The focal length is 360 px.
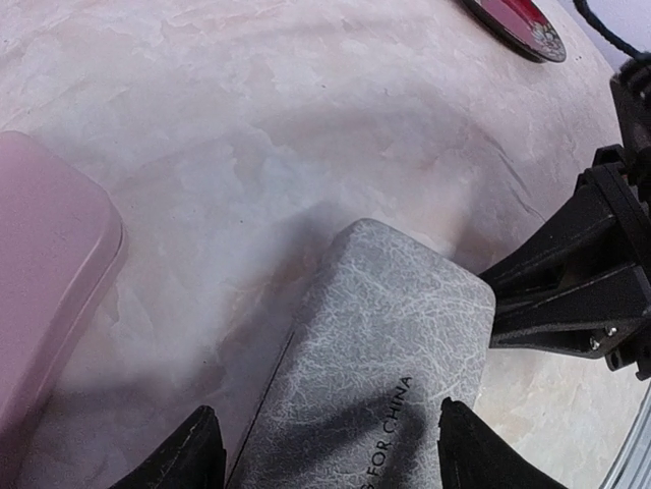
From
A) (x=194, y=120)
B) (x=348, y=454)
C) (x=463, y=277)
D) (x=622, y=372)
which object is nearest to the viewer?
(x=348, y=454)

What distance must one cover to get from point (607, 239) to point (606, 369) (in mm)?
135

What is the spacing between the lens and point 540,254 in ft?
0.41

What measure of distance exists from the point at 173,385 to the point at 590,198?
0.585 ft

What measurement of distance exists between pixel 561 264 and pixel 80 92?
227mm

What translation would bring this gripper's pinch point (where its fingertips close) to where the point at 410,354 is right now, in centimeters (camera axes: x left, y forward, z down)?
(-2.4, 1.1, -1.7)

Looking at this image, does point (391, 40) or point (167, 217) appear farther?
point (391, 40)

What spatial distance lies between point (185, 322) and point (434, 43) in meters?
0.24

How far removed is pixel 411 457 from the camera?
94 millimetres

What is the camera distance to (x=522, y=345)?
0.450 ft

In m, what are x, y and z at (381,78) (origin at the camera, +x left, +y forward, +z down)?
(-0.032, 0.190, -0.095)

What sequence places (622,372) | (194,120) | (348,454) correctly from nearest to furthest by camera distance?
(348,454) → (194,120) → (622,372)

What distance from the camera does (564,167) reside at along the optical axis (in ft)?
0.76

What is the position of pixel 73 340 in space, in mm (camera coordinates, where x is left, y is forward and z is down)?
(85, 98, 32)

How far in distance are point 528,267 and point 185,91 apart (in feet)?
0.55

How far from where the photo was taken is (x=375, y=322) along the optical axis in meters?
0.10

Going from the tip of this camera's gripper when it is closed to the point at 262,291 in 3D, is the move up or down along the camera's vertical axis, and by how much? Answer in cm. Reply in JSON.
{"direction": "up", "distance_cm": 3.3}

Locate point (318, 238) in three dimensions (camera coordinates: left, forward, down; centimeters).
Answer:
(0.3, 14.6, -0.3)

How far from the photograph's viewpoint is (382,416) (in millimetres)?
96

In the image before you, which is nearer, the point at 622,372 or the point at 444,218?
the point at 444,218

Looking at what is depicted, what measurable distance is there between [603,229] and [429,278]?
0.08 meters

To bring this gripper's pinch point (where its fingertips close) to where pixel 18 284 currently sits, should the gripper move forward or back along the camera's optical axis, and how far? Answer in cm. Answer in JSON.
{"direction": "back", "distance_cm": 1.9}

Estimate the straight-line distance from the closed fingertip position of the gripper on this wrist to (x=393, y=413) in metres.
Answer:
0.02

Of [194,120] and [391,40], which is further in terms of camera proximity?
[391,40]

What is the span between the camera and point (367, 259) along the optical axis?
11.1 centimetres

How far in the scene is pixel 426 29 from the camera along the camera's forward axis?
0.23 m

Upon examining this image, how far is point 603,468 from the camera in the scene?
0.16 metres
